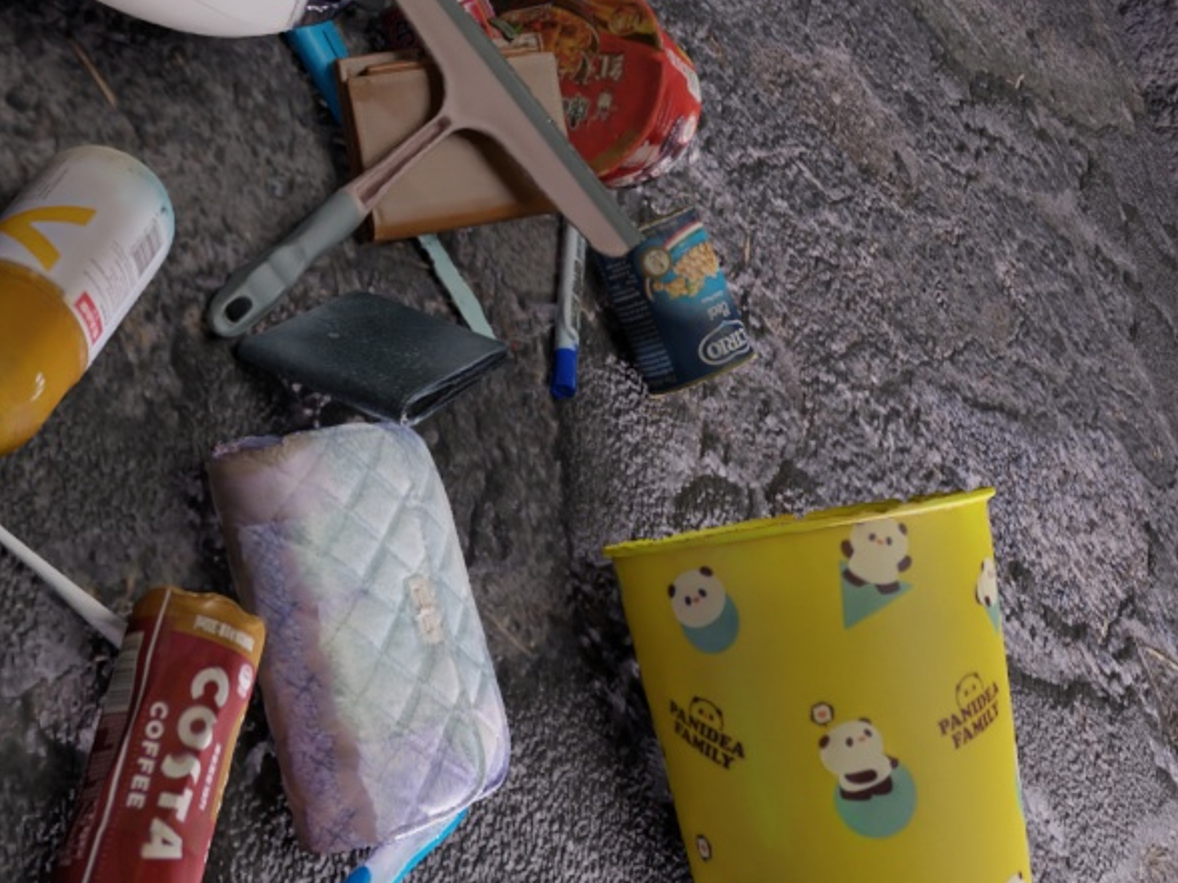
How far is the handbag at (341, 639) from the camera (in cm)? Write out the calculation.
Opposite edges: (313, 430), (415, 831)
True size ≈ 19.6 cm
Size in the image = sqrt((415 - 313)^2 + (831 - 430)^2) = 414 px
Focal length ≈ 1840 px
Depth = focal length * true size / size in the image = 1840 * 19.6 / 414 = 87.1 cm
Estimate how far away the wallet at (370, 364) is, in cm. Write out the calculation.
Opposite edges: (233, 346), (507, 358)
True size ≈ 14.0 cm
Size in the image = sqrt((507 - 233)^2 + (358 - 346)^2) = 274 px
Depth = focal length * true size / size in the image = 1840 * 14.0 / 274 = 94.0 cm
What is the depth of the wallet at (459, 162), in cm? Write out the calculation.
Opposite edges: (344, 131), (565, 131)
True size ≈ 12.4 cm
Size in the image = 565 - 344 = 221 px
Depth = focal length * true size / size in the image = 1840 * 12.4 / 221 = 103.2 cm
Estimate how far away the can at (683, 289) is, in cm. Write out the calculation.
Opposite edges: (643, 228), (704, 380)
True size ≈ 10.9 cm
Size in the image = sqrt((704 - 643)^2 + (380 - 228)^2) = 164 px
Depth = focal length * true size / size in the image = 1840 * 10.9 / 164 = 122.3 cm
